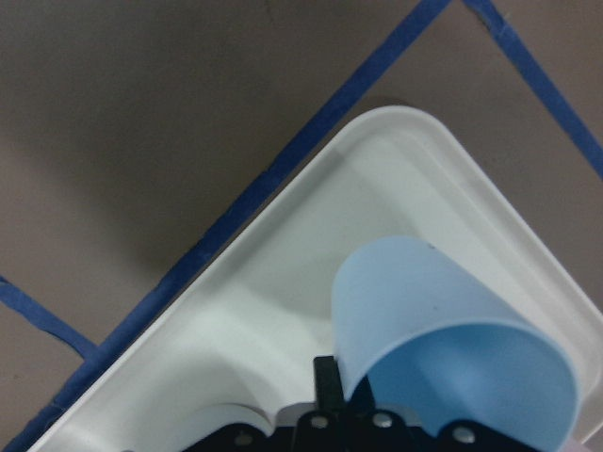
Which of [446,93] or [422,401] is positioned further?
[446,93]

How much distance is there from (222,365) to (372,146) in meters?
0.129

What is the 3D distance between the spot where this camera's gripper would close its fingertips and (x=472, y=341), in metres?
0.062

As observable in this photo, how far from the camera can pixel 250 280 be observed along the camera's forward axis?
8.23 inches

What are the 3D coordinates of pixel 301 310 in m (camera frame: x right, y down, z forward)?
(-0.001, 0.041, 0.216)

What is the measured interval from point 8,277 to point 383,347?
0.169 m

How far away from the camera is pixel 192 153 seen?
7.72 inches

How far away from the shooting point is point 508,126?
0.705 feet

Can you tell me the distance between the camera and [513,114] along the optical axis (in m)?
0.214

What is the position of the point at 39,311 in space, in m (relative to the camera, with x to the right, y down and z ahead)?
(-0.121, 0.038, 0.200)

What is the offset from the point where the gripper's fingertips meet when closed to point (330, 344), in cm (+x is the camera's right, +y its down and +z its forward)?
(0.1, 0.2, 6.2)

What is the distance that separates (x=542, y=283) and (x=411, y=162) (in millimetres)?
100

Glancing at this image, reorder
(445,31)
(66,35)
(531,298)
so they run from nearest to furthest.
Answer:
(66,35) < (445,31) < (531,298)

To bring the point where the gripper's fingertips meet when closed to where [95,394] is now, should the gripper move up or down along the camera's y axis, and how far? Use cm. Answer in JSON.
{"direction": "down", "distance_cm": 2.2}

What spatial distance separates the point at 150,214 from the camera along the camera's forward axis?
0.651 feet

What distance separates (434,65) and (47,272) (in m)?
0.201

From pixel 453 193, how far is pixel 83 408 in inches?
8.19

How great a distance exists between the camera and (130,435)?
21.7cm

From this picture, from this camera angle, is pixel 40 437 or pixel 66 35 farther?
pixel 40 437

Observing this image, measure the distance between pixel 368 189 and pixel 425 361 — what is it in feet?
0.268

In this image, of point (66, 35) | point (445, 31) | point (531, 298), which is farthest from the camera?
point (531, 298)

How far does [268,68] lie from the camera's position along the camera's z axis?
19.3 cm

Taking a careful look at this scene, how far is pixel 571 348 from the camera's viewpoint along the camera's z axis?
244mm

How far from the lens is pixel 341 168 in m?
0.204

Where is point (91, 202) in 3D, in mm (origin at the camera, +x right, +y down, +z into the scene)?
(-94, -11, 194)

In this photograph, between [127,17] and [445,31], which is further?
[445,31]

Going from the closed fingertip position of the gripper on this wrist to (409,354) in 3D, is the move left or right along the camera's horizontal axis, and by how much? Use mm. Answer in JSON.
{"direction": "right", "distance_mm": 35}
